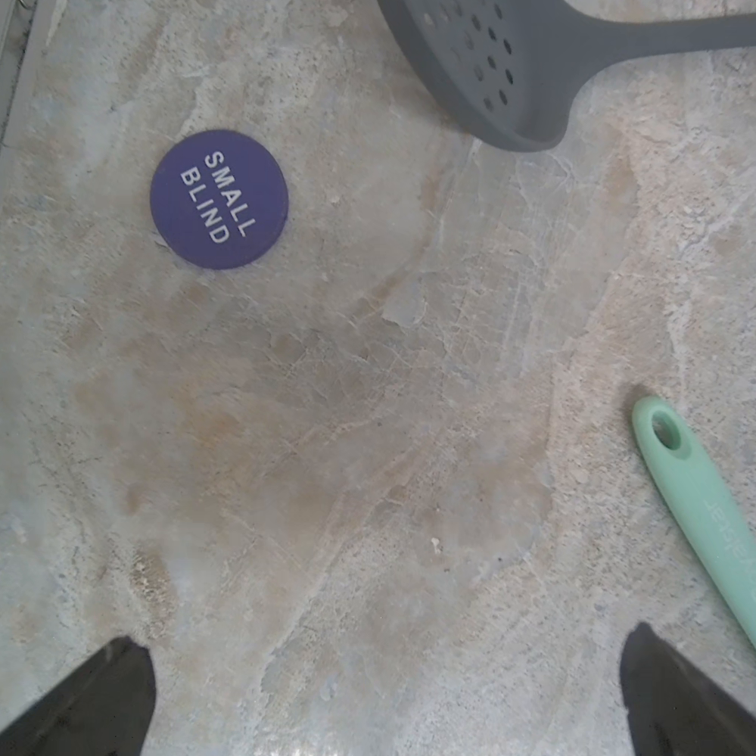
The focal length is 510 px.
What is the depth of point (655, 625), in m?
0.176
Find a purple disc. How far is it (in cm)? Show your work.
Pixel: (219, 198)
Opposite edges: (196, 134), (240, 266)
Apparent size = √((240 − 196)² + (266 − 134)²) = 139 px
Physical size ≈ 4.8 cm
Depth = focal length × physical size ÷ apparent size = 510 × 4.8 ÷ 139 = 17.6 cm
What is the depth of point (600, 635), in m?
0.173
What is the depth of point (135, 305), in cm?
17.4
